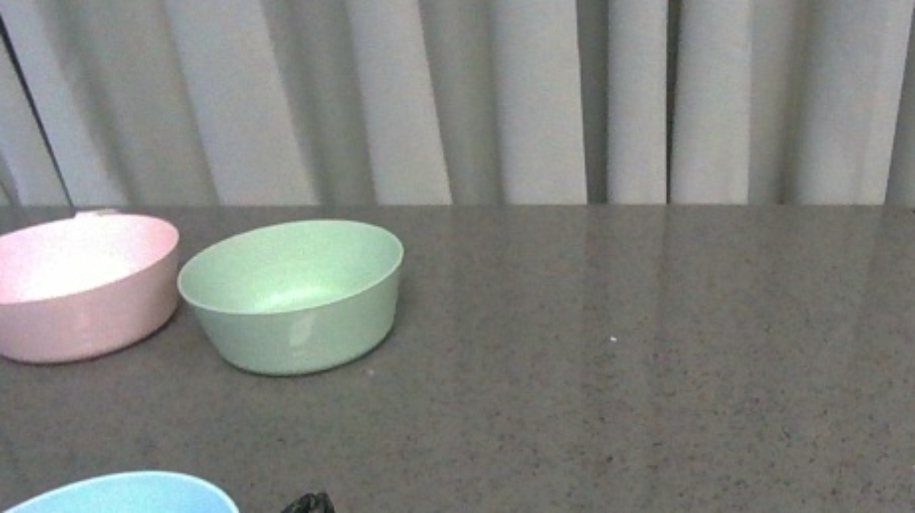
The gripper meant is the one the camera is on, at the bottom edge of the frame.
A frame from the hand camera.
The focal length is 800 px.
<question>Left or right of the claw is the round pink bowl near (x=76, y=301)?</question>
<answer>left</answer>
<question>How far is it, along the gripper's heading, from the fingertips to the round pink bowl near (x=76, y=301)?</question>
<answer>11.0 inches</answer>
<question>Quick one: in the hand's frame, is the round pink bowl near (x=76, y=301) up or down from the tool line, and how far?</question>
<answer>down: 4.7 inches</answer>
